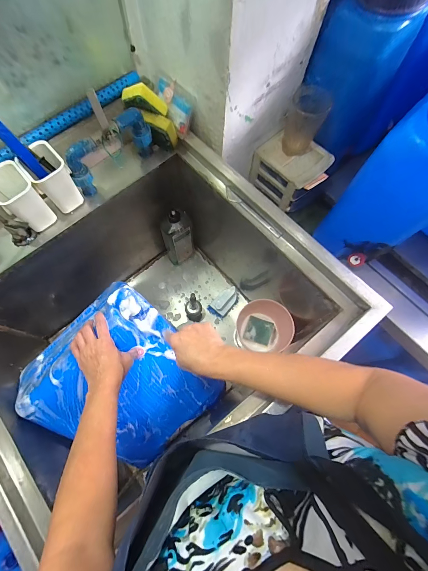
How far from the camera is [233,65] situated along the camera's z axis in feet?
1.59

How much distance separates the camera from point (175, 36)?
52.1cm

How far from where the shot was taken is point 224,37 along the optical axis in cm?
44.7

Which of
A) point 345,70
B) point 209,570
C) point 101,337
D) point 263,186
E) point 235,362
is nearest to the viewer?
point 209,570

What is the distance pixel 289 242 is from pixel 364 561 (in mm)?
493

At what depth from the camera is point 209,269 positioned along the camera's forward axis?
0.99 metres

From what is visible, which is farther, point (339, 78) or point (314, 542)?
point (339, 78)

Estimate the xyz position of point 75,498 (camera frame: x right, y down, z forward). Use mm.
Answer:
(-163, 250, 290)

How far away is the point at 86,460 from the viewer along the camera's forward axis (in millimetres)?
323

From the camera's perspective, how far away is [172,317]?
3.051ft

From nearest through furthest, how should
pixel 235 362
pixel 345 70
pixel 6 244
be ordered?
pixel 235 362
pixel 6 244
pixel 345 70

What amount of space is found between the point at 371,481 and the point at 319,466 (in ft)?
0.11

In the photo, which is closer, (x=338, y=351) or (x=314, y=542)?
(x=314, y=542)

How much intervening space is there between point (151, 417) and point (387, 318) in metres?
0.69

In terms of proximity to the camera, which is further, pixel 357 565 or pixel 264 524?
pixel 264 524

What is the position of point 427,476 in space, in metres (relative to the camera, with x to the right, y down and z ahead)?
(0.132, 0.121, 0.176)

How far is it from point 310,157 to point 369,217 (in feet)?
0.83

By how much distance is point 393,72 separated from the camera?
68.6 cm

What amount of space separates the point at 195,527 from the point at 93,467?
178 millimetres

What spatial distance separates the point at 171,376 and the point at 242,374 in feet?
0.86

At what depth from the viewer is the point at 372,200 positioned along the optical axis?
0.59m

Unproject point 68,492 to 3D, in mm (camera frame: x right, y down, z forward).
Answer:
(-174, 247, 294)

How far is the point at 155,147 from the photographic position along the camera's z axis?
662 millimetres
